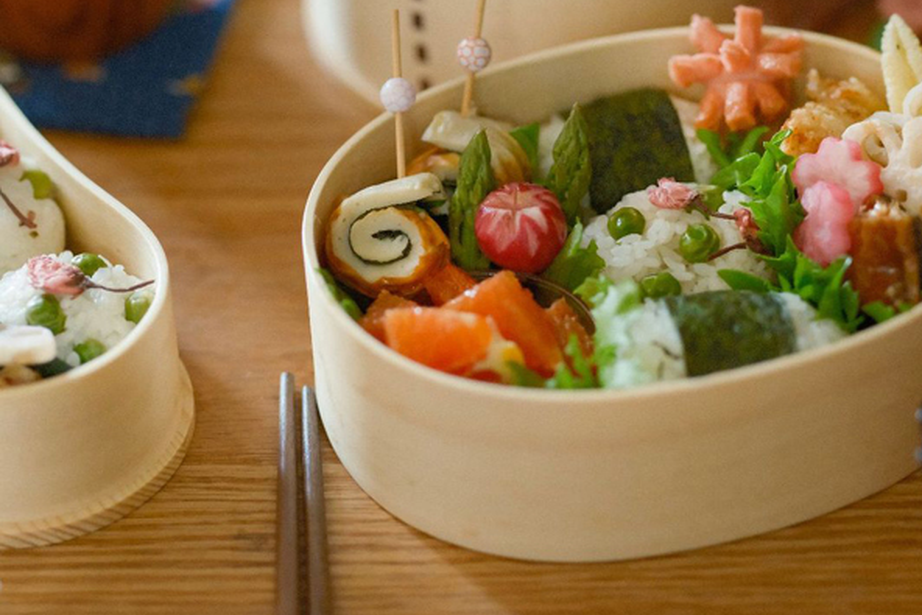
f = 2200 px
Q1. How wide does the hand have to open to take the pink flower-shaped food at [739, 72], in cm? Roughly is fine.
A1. 3 cm.

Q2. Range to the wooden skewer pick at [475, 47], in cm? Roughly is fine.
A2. 59 cm.

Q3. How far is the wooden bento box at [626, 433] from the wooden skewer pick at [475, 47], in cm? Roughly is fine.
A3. 13 cm.

